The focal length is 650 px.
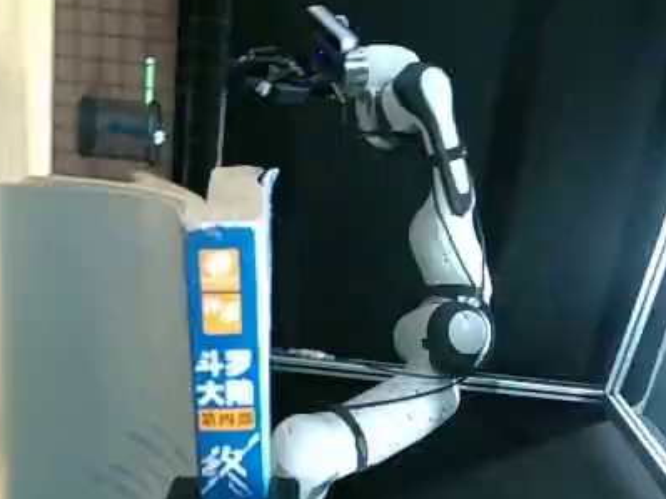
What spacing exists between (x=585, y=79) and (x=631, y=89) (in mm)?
101

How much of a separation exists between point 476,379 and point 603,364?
0.31m

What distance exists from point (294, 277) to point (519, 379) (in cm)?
62.4

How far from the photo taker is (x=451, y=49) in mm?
1431

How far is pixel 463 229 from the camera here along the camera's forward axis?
3.217 ft

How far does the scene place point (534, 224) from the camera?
154.4 cm

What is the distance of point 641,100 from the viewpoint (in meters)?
1.47

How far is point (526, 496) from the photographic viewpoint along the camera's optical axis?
132.9cm

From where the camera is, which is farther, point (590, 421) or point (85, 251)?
point (590, 421)

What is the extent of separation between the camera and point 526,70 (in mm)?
1448

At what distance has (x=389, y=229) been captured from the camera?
153.7 cm

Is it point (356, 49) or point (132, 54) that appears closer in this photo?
point (356, 49)

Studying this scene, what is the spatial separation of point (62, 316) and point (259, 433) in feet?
0.28

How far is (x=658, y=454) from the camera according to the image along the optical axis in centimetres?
143.9

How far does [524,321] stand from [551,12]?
69.0cm

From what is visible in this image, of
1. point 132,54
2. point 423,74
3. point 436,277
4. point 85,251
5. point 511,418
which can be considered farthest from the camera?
point 511,418

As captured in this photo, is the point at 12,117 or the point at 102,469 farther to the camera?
the point at 12,117

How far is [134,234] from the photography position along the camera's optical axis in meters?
0.17

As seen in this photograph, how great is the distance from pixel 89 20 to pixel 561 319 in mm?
1243

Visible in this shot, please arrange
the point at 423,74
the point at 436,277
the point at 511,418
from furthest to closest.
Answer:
the point at 511,418
the point at 436,277
the point at 423,74

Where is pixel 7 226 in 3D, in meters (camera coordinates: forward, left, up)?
(0.198, 0.103, 0.008)

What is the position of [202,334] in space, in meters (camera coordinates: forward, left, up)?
(0.122, 0.025, -0.016)

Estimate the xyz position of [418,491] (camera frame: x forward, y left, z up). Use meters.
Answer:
(1.308, -0.173, -0.495)
